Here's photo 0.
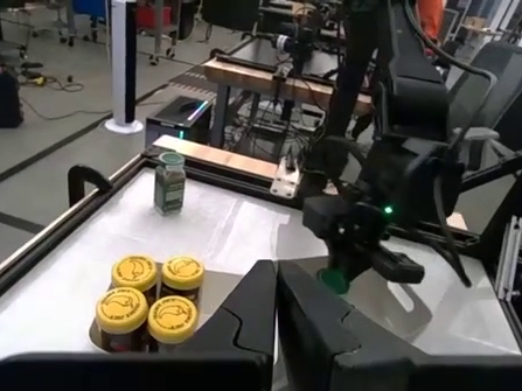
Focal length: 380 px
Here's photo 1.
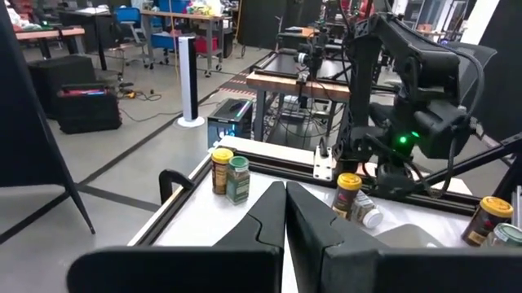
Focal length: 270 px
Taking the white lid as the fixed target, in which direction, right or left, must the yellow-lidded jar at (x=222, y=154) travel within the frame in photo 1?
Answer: right
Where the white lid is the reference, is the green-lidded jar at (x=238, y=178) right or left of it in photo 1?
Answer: left
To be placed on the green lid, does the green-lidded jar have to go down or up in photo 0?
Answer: down
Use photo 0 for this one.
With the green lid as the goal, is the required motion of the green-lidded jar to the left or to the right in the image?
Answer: right
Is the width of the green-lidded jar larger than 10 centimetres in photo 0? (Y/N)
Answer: N
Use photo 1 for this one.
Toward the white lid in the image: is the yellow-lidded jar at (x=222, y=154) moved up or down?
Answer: down
